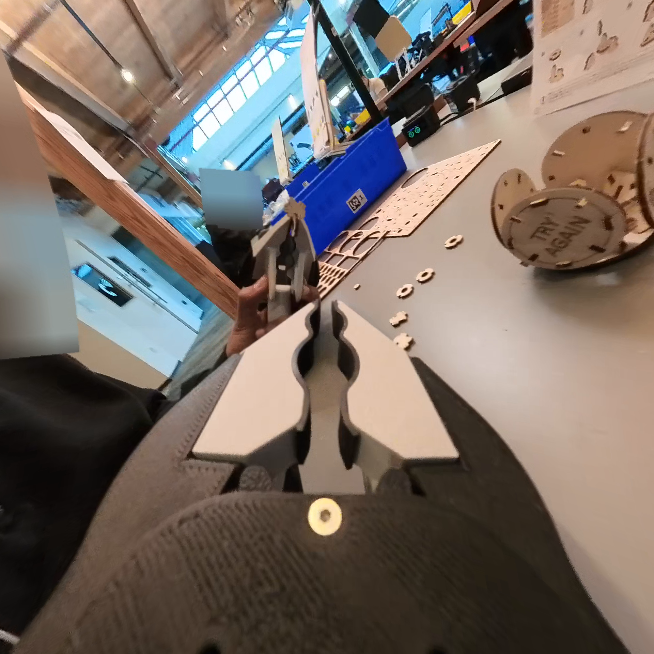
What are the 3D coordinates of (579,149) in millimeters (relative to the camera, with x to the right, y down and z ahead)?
(152, -107, 165)

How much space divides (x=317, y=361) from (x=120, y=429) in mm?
198

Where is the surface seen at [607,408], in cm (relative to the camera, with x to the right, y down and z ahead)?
(11.9, 3.4, 11.6)

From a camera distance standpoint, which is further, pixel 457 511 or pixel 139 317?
pixel 139 317

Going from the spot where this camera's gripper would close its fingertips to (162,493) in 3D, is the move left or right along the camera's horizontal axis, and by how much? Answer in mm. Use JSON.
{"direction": "left", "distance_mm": 34}

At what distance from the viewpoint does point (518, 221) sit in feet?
0.51

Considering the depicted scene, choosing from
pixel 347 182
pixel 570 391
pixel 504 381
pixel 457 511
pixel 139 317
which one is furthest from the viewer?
pixel 139 317

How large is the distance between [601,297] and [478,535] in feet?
0.55

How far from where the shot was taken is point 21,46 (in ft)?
8.37

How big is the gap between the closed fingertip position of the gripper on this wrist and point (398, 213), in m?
0.34

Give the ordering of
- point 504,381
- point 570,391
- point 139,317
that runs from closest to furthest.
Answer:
point 570,391, point 504,381, point 139,317

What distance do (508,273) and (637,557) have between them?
166 millimetres

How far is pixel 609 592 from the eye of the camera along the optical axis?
0.09 meters

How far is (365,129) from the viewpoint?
385.6cm

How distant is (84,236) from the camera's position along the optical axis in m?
4.68

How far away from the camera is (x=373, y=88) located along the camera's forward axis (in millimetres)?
3152

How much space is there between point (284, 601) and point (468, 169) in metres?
0.46

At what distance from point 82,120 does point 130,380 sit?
402.9 cm

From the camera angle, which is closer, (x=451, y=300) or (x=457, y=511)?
(x=457, y=511)

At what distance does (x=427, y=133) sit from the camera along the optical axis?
0.66 m

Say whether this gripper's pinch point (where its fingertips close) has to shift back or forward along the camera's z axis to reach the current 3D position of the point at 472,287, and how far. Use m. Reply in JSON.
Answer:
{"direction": "forward", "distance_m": 0.065}

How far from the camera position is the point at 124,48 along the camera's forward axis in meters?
3.82

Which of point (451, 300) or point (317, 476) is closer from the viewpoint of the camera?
point (317, 476)

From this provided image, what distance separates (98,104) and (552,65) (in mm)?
5654

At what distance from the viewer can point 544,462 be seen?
0.12 metres

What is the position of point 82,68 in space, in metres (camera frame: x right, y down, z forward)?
(-3.183, -3.360, 3.573)

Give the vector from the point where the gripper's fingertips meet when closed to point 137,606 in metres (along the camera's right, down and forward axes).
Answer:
(-0.028, 0.055, -0.113)
